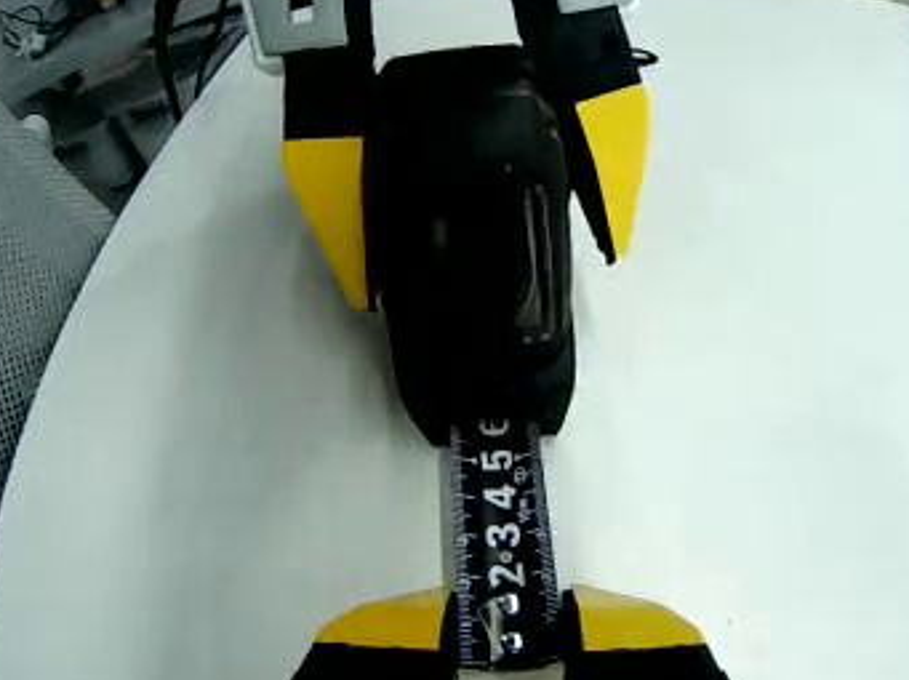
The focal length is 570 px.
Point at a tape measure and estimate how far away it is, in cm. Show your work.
Position in the image: (499, 505)
Edges: (454, 547), (550, 543)
Apparent size = √((550 - 454)² + (547 - 543)²) = 96 px
Physical size ≈ 2.2 cm
Depth = focal length × physical size / apparent size = 570 × 2.2 / 96 = 13.1 cm
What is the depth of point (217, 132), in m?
0.29
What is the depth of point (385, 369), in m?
0.17
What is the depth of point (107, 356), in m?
0.19
